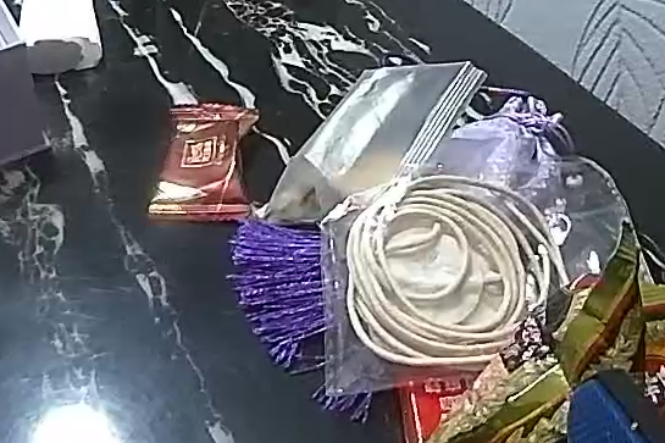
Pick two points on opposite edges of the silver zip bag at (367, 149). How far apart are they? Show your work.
Real size ≈ 8.7 cm
Opposite edges: (299, 226), (443, 64)
Size in the image = √((443 - 299)² + (226 - 64)²) = 217 px
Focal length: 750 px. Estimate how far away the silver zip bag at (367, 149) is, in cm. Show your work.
Distance = focal length · real size / size in the image = 750 · 8.7 / 217 = 30.1 cm
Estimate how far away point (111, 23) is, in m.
0.439
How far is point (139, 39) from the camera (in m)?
0.425
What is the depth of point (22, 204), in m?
0.317
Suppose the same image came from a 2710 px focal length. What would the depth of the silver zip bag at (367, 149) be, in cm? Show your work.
Distance = focal length · real size / size in the image = 2710 · 8.7 / 217 = 108.6 cm
